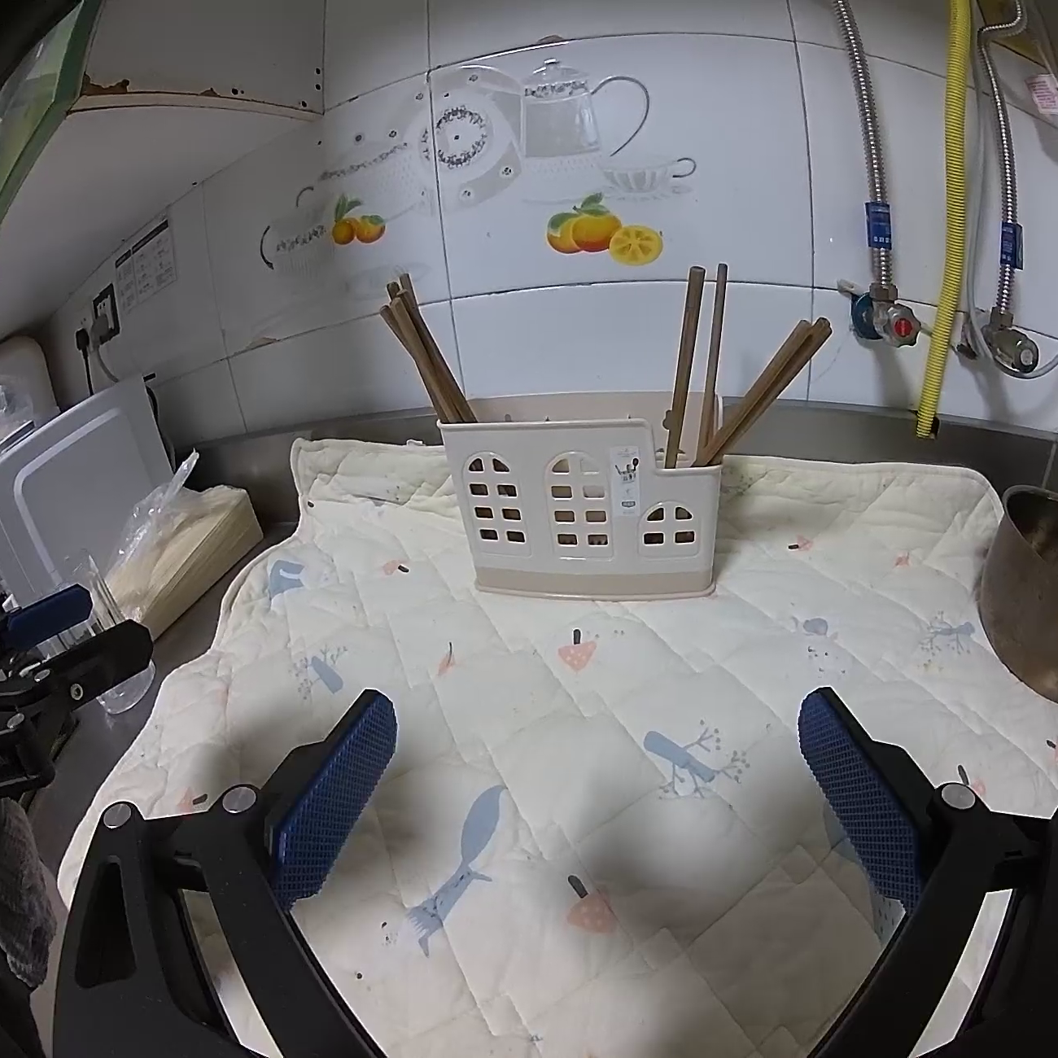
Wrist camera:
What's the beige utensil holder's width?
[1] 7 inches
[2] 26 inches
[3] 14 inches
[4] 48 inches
[1] 7 inches
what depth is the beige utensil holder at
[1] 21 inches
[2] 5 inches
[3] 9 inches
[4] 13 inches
[4] 13 inches
